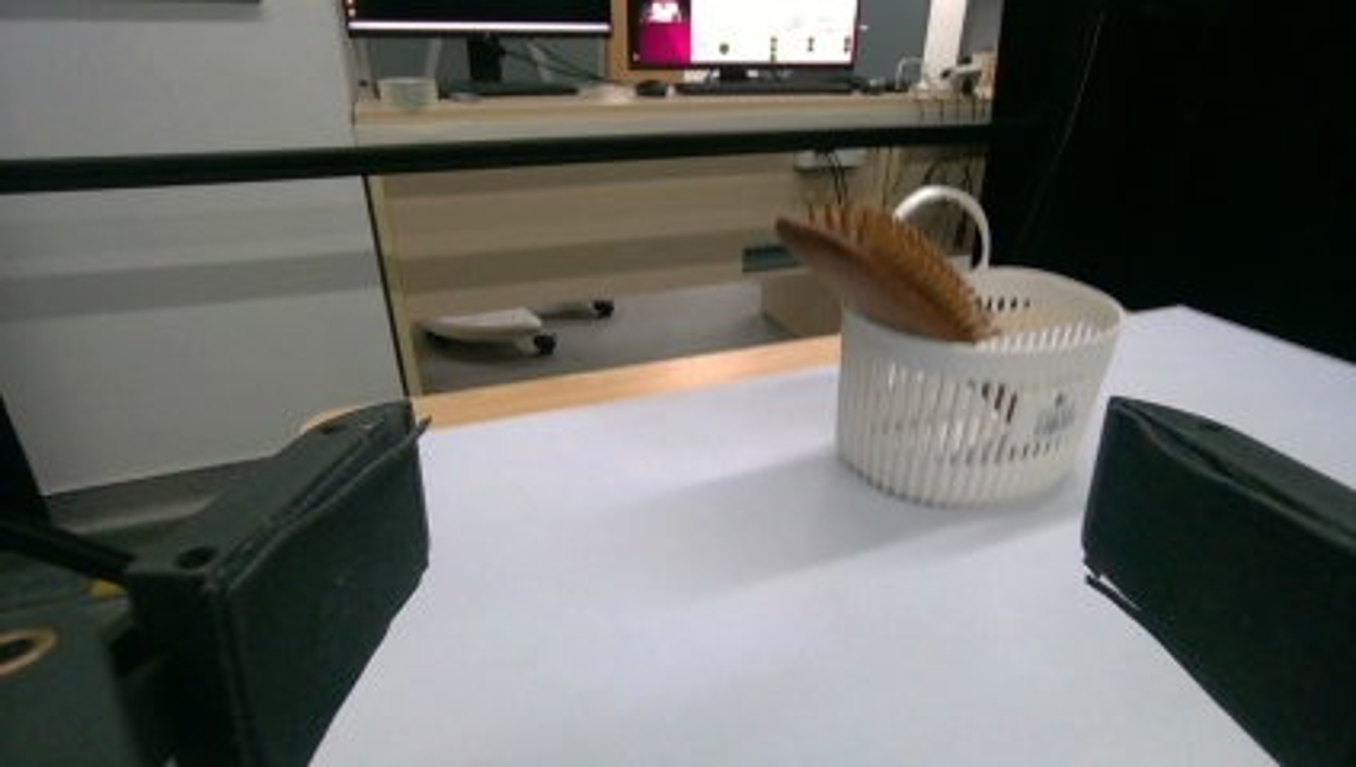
(1) Tell me how wide the brown wooden hairbrush located at column 868, row 250 is. I need it in m. No need to be exact.
Solution: 0.05
(2) How far does the brown wooden hairbrush located at column 868, row 250 lie from the point of view of this shot (m)? No need to be exact.
Solution: 0.31
(3) How long is the brown wooden hairbrush located at column 868, row 250 physically (m)? No need to be exact.
Solution: 0.10
